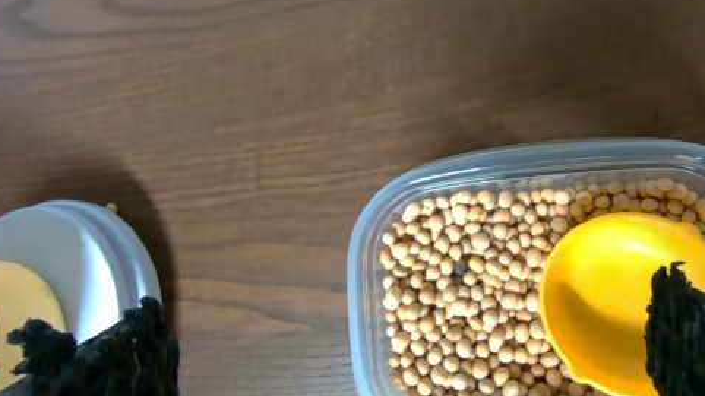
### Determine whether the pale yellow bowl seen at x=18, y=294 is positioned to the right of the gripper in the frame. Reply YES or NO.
NO

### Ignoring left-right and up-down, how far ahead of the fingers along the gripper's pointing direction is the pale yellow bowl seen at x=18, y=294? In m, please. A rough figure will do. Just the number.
0.12

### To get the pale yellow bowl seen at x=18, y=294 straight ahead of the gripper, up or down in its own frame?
down

